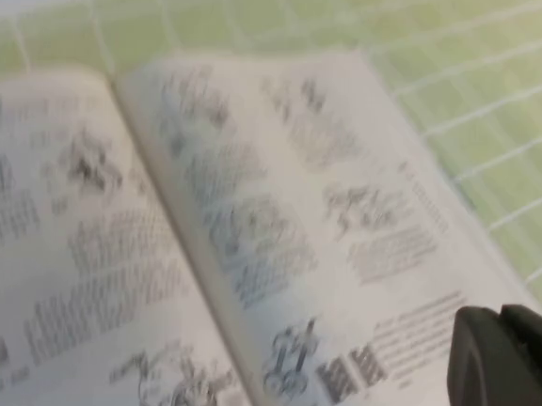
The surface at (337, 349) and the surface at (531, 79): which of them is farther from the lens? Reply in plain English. Of the surface at (337, 349) and the surface at (531, 79), the one sitting further away is the surface at (531, 79).
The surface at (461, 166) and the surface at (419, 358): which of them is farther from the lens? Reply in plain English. Of the surface at (461, 166) and the surface at (419, 358), the one sitting further away is the surface at (461, 166).
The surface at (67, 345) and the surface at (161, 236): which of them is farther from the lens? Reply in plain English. Of the surface at (67, 345) and the surface at (161, 236), the one sitting further away is the surface at (161, 236).
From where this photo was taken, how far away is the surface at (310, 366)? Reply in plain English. In camera coordinates, the surface at (310, 366) has a depth of 292 mm.
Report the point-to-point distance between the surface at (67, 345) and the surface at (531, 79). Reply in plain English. The surface at (531, 79) lies at a distance from the surface at (67, 345) of about 471 mm.
